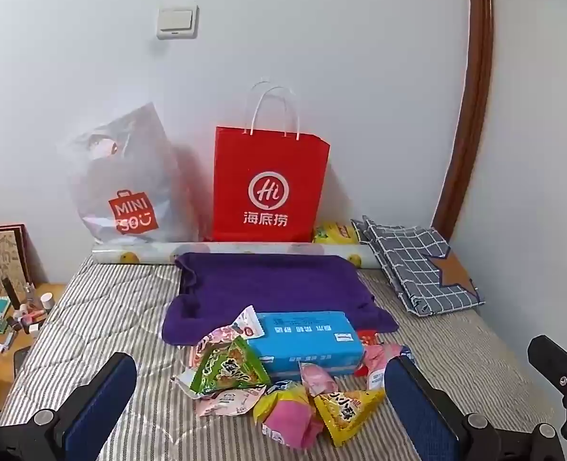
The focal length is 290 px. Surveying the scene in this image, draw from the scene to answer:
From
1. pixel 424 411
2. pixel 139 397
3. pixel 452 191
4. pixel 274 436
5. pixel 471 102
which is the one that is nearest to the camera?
pixel 424 411

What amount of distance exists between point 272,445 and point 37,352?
1.212 feet

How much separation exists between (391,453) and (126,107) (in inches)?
31.52

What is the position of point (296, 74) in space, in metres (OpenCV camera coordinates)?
(0.036, -0.366, 0.616)

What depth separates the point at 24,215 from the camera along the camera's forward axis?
1.950 ft

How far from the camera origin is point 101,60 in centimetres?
49.6

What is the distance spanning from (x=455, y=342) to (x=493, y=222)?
1.299ft

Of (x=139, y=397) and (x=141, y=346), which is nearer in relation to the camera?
(x=139, y=397)

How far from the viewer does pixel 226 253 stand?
58.3 cm

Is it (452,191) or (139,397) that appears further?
(452,191)

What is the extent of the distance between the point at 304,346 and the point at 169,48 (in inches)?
25.53

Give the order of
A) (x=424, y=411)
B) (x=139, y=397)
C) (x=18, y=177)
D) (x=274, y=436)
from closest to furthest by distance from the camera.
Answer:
1. (x=424, y=411)
2. (x=274, y=436)
3. (x=139, y=397)
4. (x=18, y=177)

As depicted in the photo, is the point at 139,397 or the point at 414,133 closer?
the point at 139,397

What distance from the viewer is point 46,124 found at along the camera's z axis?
518mm

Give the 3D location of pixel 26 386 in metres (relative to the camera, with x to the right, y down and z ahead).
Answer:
(-0.348, 0.197, 0.236)

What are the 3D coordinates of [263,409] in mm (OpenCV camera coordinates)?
(-18, 178, 254)

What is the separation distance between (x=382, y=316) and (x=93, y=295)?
0.53 m

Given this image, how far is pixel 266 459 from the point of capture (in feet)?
0.80

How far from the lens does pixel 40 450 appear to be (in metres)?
0.04

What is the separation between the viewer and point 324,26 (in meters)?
0.57

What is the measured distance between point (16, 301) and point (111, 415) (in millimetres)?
864

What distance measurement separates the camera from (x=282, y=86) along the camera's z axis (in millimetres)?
624

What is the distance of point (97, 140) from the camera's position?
1.422ft
